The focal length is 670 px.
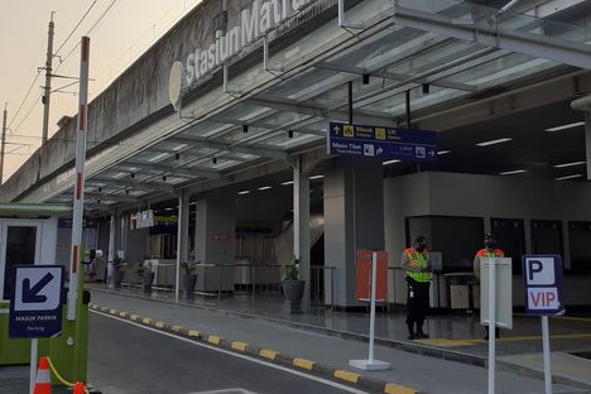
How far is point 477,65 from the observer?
10430 mm

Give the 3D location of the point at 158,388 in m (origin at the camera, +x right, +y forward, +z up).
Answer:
(-1.72, 8.50, -2.38)

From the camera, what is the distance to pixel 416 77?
435 inches

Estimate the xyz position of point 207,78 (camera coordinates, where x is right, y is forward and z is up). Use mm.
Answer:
(-2520, 19071, 3384)

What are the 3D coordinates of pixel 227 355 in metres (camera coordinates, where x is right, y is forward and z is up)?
(-1.14, 11.40, -2.64)

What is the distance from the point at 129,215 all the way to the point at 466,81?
26.7 metres

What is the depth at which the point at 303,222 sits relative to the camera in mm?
17946

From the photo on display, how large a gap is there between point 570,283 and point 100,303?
14.4m

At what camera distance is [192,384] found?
8.78 metres

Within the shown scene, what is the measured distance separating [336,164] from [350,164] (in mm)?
385

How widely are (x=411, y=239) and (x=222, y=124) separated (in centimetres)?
682

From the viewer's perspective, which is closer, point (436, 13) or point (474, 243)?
point (436, 13)

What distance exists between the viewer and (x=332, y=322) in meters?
15.1

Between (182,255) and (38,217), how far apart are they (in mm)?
15851

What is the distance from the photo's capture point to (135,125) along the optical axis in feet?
87.9

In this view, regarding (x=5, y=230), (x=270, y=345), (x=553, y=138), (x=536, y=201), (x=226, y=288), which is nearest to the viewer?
(x=5, y=230)

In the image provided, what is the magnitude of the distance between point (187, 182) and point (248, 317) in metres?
8.68

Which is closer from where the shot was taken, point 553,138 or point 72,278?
point 72,278

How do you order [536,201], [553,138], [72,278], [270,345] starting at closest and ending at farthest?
[72,278] → [270,345] → [553,138] → [536,201]

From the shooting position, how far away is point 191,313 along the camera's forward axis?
18.5m

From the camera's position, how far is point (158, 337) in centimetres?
1380

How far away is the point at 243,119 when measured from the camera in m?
14.0

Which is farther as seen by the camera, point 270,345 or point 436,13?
point 270,345
